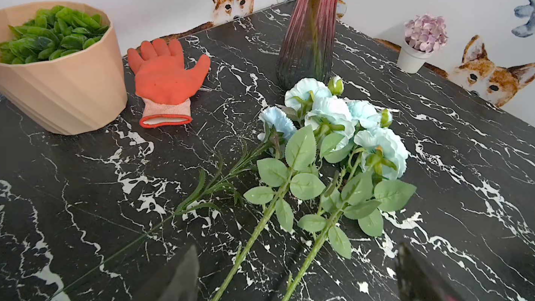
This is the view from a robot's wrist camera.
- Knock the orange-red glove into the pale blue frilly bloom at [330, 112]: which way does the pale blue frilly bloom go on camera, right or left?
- right
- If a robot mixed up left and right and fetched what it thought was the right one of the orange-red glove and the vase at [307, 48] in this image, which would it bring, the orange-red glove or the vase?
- the orange-red glove
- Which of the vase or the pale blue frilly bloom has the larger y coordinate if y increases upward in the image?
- the vase
